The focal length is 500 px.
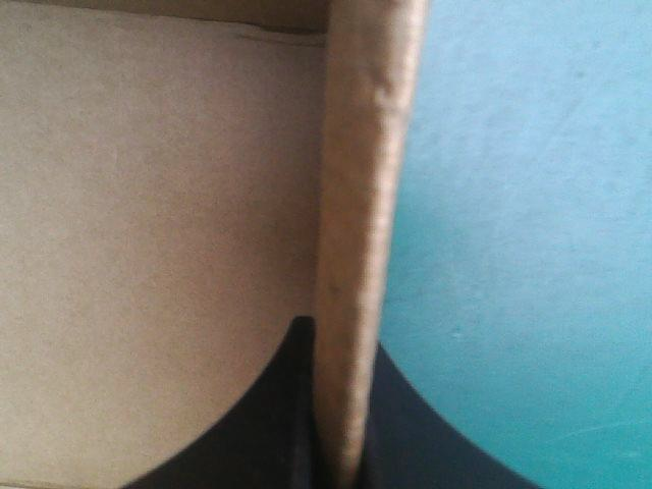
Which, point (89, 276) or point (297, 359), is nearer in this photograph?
point (297, 359)

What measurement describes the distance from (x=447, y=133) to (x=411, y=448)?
0.376 feet

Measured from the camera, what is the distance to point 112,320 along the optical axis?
15.6 centimetres

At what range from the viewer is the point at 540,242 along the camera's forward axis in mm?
171

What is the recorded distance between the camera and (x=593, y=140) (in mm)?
162

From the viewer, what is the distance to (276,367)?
3.66 inches

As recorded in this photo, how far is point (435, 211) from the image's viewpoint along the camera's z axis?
6.64 inches

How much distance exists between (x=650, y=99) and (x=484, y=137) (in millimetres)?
52

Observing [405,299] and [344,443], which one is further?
[405,299]

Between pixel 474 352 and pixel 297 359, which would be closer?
pixel 297 359

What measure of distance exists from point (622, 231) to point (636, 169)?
0.068 ft

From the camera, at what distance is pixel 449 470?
6.3 centimetres

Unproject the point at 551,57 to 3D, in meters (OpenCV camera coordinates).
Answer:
(0.070, -0.050, 0.156)

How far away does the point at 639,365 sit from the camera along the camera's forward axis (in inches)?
7.09

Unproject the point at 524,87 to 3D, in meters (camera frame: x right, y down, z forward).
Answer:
(0.062, -0.042, 0.159)

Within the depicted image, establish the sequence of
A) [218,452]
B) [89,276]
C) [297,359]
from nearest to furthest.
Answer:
[218,452] → [297,359] → [89,276]

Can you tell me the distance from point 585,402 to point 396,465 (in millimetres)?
151

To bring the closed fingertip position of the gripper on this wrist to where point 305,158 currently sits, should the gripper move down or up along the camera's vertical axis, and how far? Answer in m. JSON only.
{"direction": "up", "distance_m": 0.050}

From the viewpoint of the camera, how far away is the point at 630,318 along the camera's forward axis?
0.176m

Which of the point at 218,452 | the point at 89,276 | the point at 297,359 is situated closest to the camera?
the point at 218,452

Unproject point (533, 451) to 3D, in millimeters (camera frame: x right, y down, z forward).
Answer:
(77, 86, 188)

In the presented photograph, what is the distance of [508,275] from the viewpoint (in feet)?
0.570

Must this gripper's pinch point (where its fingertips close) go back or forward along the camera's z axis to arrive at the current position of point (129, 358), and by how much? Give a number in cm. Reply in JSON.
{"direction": "forward", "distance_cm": 3.8}

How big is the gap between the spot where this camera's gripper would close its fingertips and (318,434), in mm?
41

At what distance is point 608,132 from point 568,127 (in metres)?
0.013

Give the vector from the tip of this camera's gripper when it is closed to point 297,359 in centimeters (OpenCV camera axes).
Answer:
(-0.6, -0.6, -2.7)
